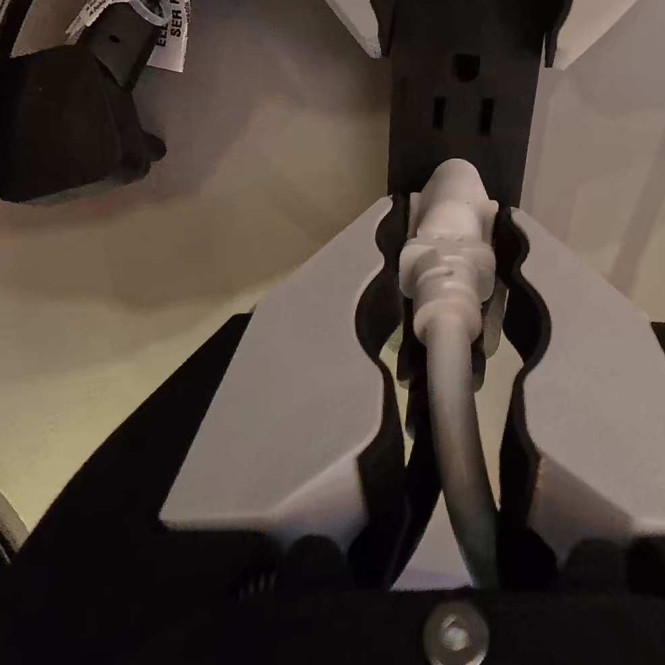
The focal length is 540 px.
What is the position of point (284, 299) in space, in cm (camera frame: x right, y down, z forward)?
(-0.7, -0.7, 10.2)

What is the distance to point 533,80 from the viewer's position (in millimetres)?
126

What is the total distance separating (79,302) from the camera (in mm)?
217

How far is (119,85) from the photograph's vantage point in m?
0.144

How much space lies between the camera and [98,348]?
22.6cm

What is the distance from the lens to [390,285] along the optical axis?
10.9 cm

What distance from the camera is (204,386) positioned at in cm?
8.8

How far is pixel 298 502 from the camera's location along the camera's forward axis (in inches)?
2.77

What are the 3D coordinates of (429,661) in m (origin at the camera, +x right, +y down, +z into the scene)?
(0.009, 0.029, 0.052)

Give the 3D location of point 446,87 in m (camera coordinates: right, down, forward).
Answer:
(0.029, -0.065, 0.132)

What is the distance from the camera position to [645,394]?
73 mm

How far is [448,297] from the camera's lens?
0.346 ft
